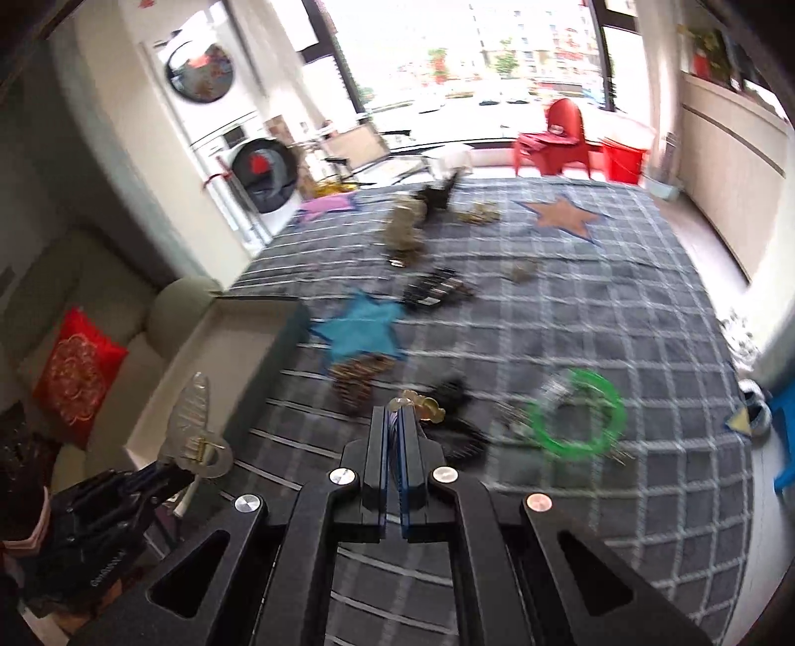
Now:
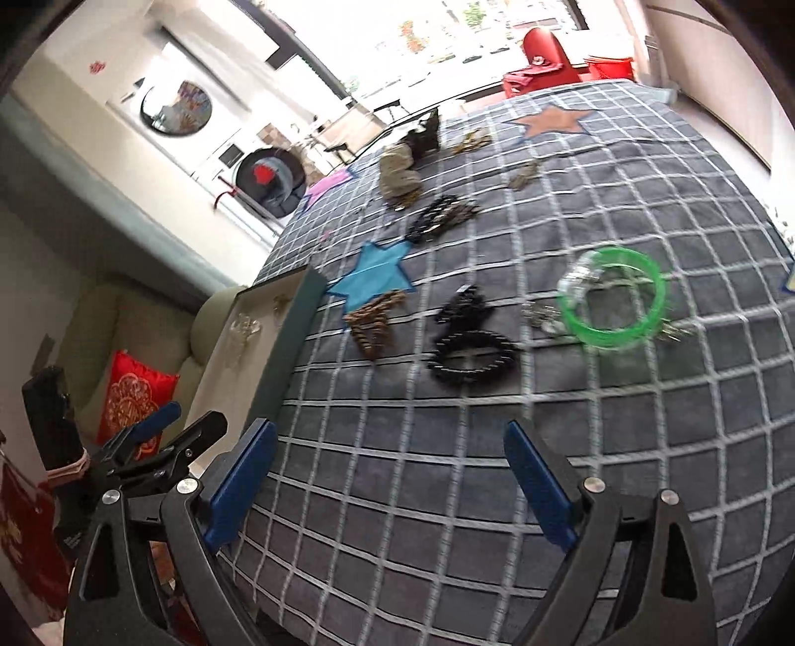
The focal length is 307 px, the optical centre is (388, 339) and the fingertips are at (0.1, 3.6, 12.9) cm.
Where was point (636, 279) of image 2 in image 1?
[600, 400]
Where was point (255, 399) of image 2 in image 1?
[228, 423]
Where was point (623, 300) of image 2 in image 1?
[585, 418]
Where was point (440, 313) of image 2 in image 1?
[422, 390]
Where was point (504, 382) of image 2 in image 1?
[470, 467]
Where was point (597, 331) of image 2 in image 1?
[556, 443]
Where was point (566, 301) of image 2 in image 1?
[537, 409]
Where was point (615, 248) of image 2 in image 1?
[589, 372]
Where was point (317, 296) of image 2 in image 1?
[299, 331]
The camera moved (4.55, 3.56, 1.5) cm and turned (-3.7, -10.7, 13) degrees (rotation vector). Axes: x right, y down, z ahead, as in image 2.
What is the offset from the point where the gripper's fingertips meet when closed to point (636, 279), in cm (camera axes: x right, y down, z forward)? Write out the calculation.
Same point in image 1: (600, 400)
Lens distortion: too large to triangulate
Depth ≈ 16.0 cm
Right of the camera ≈ 17.4 cm
Down from the camera ≈ -4.2 cm
From the fingertips = (right, down, depth) − fingertips = (17.4, -4.2, 16.0) − (0.1, 3.6, 12.9) = (17.3, -7.8, 3.1) cm
Is that point where the fingertips would close? no
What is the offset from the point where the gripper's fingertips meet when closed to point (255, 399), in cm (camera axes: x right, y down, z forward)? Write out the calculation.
Same point in image 1: (228, 423)
Lens distortion: too large to triangulate
Depth ≈ 28.1 cm
Right of the camera ≈ -13.3 cm
Down from the camera ≈ 5.9 cm
From the fingertips = (right, down, depth) − fingertips = (-13.3, 5.9, 28.1) − (0.1, 3.6, 12.9) = (-13.4, 2.3, 15.2) cm
Is that point where the fingertips would close? no
